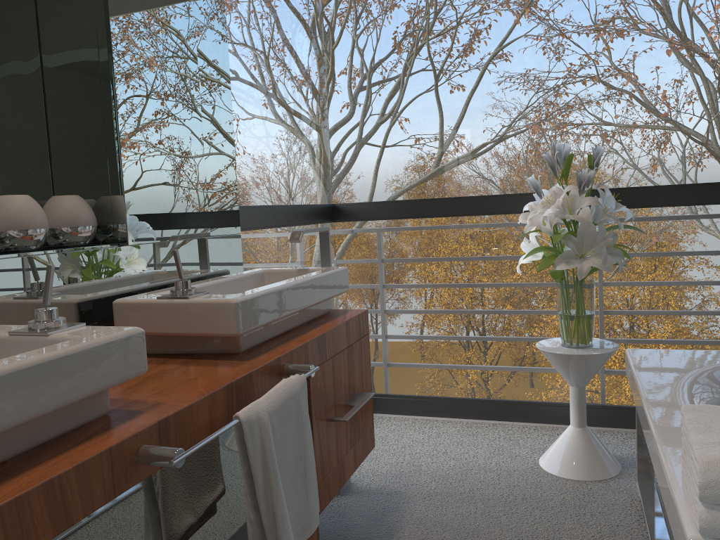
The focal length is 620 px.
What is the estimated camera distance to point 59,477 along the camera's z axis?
2.79 feet

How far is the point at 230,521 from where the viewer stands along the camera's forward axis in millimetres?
1354

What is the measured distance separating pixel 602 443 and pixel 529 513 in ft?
2.42

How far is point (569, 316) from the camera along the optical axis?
2353 millimetres

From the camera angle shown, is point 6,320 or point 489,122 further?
point 489,122

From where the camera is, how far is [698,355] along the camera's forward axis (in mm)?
2073

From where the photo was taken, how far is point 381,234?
771cm

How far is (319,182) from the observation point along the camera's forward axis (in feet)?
48.9

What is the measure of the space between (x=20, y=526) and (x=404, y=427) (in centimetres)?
232

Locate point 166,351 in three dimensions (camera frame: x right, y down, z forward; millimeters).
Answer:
(-485, 219, 1560)

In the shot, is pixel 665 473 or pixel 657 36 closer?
pixel 665 473

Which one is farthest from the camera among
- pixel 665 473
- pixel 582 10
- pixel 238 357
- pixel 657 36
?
pixel 657 36

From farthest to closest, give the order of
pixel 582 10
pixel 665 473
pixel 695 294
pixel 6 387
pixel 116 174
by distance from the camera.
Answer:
pixel 582 10 → pixel 695 294 → pixel 116 174 → pixel 665 473 → pixel 6 387

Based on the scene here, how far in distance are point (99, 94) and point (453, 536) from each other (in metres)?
1.67

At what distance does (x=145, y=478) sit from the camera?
102cm

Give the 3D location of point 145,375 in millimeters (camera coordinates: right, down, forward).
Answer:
(-470, 245, 1364)

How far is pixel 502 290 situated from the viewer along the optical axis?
49069mm

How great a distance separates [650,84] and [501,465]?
3078mm

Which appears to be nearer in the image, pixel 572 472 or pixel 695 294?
pixel 572 472

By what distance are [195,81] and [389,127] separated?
13.9 m

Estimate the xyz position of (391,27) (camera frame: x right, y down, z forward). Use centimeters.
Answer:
(28, -206, 542)

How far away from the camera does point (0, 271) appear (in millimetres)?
1303

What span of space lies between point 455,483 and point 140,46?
183 centimetres
